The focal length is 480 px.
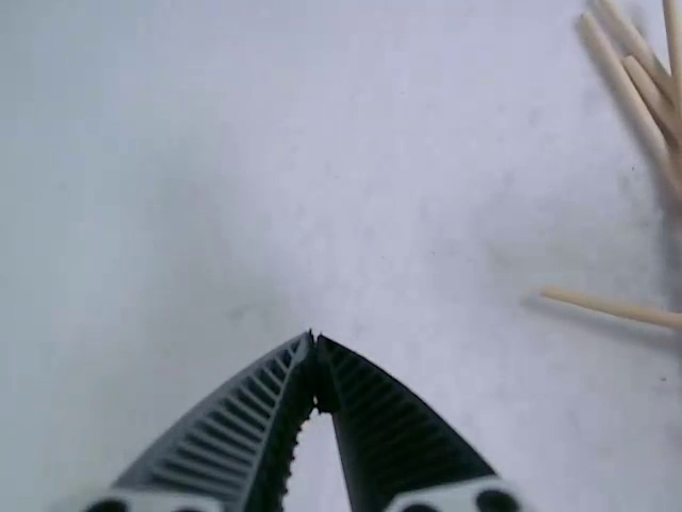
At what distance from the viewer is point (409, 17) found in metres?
0.22

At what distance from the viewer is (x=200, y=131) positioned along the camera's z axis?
227 mm

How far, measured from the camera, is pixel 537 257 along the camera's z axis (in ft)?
0.58

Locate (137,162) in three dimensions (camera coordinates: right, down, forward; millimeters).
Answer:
(-97, -44, 230)

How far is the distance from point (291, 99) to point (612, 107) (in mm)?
133

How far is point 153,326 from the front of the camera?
0.672 feet

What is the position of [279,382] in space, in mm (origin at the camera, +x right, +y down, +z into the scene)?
(-14, 29, 109)

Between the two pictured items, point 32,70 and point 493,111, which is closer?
point 493,111

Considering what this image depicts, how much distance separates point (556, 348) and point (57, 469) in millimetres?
201

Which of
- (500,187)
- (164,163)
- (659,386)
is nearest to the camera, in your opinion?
(659,386)

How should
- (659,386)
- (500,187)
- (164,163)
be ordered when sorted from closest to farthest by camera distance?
(659,386)
(500,187)
(164,163)

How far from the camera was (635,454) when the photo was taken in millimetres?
155

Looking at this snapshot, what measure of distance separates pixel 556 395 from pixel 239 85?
188mm

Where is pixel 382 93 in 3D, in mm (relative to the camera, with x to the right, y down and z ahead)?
(17, -71, 211)

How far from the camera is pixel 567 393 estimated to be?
164 mm

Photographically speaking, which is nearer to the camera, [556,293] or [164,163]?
[556,293]

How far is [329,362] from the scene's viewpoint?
11.9cm

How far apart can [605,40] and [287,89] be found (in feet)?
0.44

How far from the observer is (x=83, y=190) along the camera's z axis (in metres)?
0.23

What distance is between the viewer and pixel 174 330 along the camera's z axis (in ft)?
0.66

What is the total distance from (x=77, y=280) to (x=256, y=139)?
0.10 m

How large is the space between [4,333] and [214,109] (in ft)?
0.46

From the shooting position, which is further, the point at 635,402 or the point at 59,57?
the point at 59,57
